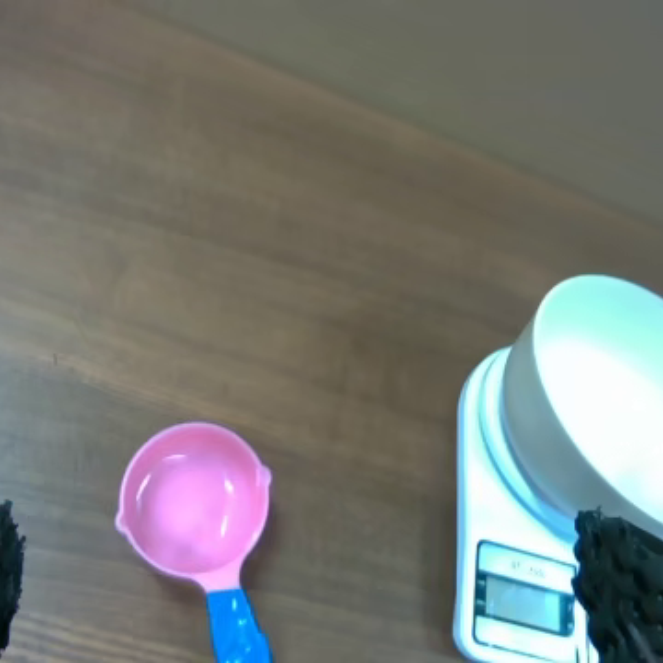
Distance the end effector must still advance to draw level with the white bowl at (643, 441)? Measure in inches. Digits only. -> 10.1
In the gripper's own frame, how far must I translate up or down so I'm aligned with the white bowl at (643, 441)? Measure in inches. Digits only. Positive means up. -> -6.7
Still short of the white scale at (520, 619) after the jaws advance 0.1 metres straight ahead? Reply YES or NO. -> YES.
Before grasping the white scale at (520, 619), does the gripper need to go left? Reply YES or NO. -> NO.
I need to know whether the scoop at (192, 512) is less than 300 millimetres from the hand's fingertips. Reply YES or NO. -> YES.
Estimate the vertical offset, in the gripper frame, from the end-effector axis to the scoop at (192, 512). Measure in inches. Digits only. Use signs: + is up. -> -5.8
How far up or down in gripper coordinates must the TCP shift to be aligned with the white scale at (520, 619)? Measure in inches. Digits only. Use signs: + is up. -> -8.5
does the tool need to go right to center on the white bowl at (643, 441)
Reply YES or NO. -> YES.
